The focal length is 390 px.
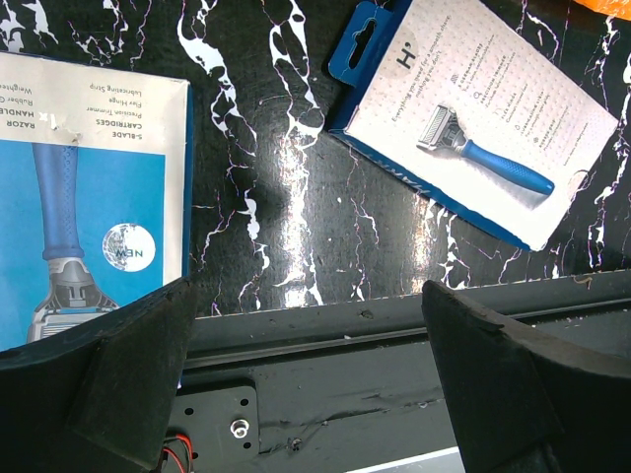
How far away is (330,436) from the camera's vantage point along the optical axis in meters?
0.325

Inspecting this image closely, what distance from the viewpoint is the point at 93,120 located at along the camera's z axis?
196mm

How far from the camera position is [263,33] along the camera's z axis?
239 mm

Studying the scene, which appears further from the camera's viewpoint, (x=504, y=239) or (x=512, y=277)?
(x=512, y=277)

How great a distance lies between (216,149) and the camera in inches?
9.78

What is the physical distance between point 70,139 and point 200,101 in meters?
0.078

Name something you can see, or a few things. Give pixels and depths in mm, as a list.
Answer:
- black base rail [345,335]: 320 mm
- black marbled table [296,197]: 270 mm

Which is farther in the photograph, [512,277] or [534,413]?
[512,277]

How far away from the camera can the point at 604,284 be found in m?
0.381

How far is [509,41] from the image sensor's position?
246mm

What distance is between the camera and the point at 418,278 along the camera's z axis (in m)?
0.313

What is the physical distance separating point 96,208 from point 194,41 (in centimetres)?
11.5

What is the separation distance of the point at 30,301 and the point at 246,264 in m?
0.127

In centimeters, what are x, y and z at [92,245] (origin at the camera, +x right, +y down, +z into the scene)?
(-12.6, 0.3, 21.4)

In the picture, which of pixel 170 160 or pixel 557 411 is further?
pixel 170 160

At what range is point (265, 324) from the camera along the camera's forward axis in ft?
0.968

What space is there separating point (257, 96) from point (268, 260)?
11.2 centimetres

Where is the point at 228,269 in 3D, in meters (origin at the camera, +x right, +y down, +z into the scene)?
(-0.062, 0.021, 0.270)
